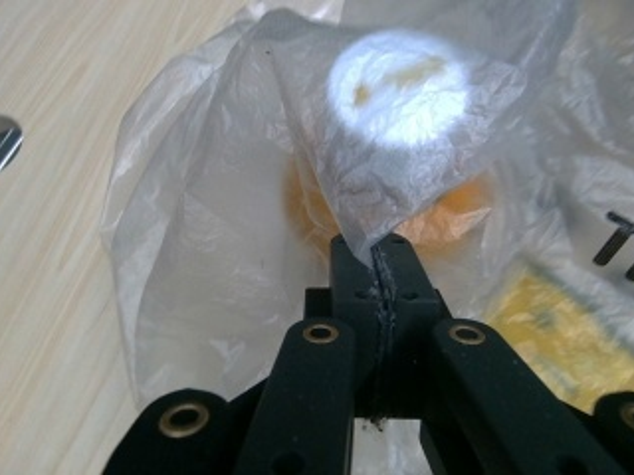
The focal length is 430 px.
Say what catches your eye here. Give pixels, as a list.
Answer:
- bottle cap (399, 84)

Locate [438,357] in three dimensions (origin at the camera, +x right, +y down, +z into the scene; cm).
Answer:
(2.0, 2.0, 7.1)

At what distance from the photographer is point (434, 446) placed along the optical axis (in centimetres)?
7.4

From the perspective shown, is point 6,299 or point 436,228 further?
point 6,299

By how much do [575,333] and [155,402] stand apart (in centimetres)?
21.9

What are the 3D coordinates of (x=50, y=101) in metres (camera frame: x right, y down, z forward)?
(-0.184, -0.094, 0.302)

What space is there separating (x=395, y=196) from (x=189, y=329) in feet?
0.481

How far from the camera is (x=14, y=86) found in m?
0.309

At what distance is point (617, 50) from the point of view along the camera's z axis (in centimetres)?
27.7

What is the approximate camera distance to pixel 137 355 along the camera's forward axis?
220 millimetres

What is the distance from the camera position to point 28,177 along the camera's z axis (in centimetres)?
28.1

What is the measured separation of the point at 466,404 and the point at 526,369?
0.012 meters

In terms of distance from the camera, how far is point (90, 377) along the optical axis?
0.770ft

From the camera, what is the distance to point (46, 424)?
0.228 m

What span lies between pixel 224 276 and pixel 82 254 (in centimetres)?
11.7

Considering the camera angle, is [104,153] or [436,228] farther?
[104,153]

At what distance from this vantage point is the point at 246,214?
186 mm

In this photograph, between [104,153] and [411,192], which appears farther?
[104,153]
